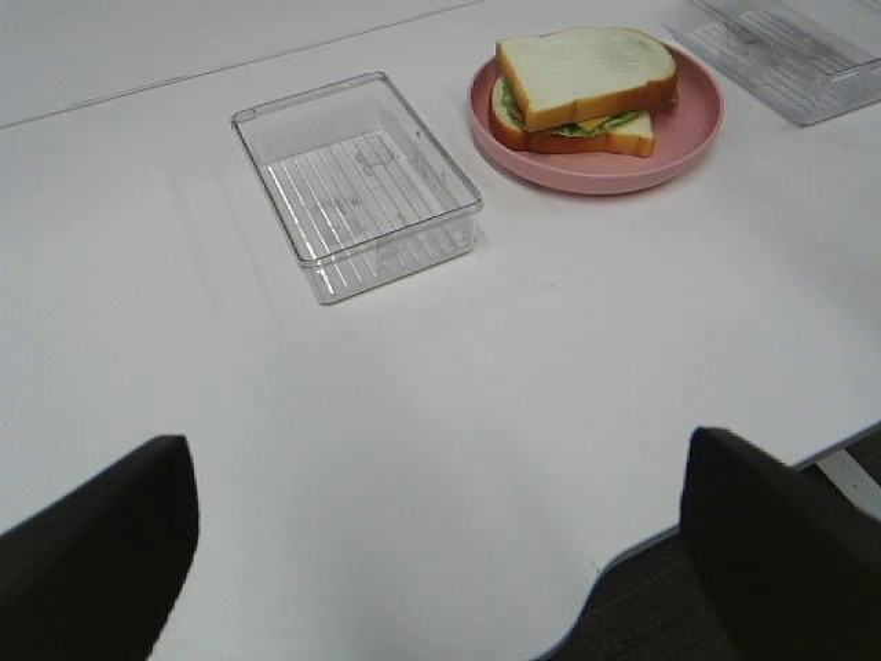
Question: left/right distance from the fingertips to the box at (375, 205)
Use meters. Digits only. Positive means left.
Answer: 0.044

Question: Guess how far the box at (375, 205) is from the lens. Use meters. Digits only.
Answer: 0.538

